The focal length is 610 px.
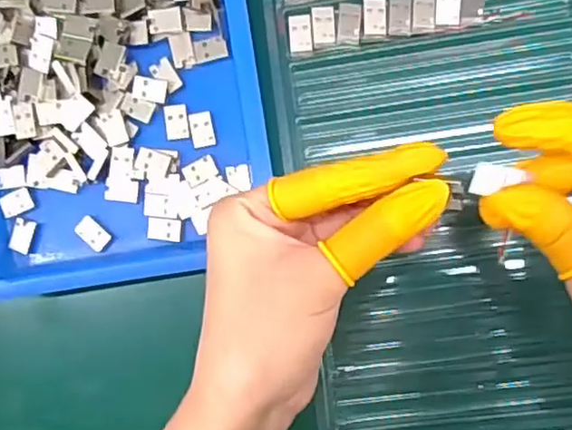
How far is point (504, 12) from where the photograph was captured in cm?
31.9

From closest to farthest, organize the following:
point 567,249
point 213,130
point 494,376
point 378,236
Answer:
point 567,249, point 378,236, point 494,376, point 213,130

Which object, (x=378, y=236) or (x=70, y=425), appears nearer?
(x=378, y=236)

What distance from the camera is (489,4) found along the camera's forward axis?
31.9 centimetres

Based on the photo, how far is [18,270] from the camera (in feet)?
1.180

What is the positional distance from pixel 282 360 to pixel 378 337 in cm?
11.3

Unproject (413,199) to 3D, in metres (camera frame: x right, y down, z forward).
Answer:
(0.047, -0.005, 0.219)

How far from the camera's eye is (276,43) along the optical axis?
0.340 m

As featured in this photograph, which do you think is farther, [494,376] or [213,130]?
[213,130]

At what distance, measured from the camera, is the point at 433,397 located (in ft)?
1.041

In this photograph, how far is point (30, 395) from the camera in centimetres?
35.9

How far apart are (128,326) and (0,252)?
0.080 m

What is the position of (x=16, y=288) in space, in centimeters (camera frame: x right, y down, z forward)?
(-13.9, 4.1, 33.7)

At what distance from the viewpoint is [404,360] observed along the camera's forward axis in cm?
32.0

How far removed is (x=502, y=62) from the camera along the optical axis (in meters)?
0.320

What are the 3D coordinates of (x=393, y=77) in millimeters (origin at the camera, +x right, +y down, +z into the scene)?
(58, -70, 330)

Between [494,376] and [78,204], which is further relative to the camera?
[78,204]

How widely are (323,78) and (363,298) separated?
0.117 m

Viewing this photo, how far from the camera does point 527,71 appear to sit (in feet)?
1.039

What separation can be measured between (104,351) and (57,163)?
112 millimetres

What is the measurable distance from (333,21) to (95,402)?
0.836 feet

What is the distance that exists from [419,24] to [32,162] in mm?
220

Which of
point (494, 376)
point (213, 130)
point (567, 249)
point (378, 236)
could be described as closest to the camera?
point (567, 249)
